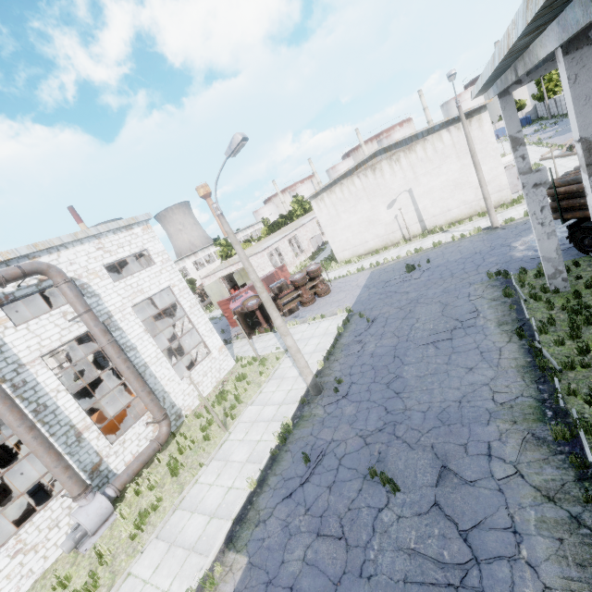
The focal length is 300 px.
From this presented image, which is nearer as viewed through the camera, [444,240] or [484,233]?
[484,233]

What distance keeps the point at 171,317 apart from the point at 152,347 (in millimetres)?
5009

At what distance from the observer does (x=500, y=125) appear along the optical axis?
79562 mm

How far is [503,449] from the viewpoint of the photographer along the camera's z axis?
24.1 ft

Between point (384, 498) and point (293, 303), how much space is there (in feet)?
59.7

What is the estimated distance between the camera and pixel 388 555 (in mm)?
6484

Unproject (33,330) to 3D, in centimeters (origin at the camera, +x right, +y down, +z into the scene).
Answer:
(-1116, 148, 1259)

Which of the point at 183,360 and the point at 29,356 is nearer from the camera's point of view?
the point at 29,356

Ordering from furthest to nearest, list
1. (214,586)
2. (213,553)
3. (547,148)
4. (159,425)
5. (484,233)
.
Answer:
(547,148), (484,233), (159,425), (213,553), (214,586)

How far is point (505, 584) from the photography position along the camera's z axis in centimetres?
526

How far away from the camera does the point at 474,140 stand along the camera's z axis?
23.7 meters

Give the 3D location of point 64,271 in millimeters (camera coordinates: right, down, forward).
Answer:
(-10996, -1163, 14047)

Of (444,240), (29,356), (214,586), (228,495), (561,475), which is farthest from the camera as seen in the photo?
(444,240)

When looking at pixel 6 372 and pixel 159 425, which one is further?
pixel 159 425

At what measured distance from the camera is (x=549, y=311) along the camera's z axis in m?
11.0

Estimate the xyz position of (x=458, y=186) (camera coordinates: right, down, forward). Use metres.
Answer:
(13.99, -9.44, 25.50)

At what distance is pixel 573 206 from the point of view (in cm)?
1245

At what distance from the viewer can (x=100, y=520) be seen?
11578mm

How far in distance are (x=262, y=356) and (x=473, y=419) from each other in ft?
44.6

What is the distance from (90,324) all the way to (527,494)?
16.1 meters

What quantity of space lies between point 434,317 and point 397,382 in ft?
15.2

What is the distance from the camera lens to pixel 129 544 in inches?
405

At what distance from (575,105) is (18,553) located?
19768 millimetres
